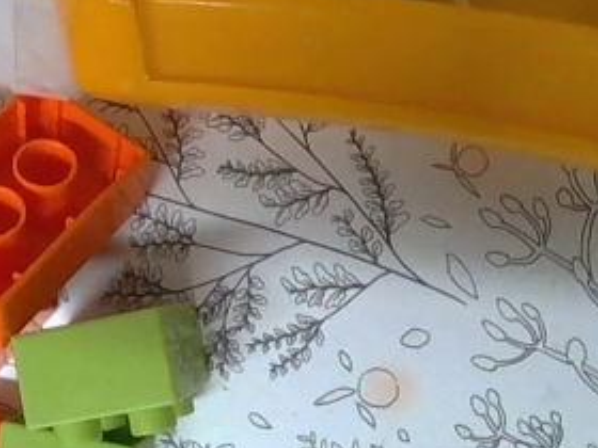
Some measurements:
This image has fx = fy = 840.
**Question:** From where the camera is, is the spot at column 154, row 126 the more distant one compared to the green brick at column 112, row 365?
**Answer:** yes

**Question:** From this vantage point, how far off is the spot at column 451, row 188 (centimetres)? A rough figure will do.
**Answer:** 19 centimetres

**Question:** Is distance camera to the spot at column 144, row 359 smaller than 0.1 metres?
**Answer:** no

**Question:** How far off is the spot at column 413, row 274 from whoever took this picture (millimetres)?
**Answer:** 188 millimetres

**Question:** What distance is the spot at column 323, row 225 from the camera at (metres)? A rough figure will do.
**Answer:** 0.19 metres

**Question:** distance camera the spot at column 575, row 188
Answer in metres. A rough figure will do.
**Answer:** 0.19 metres

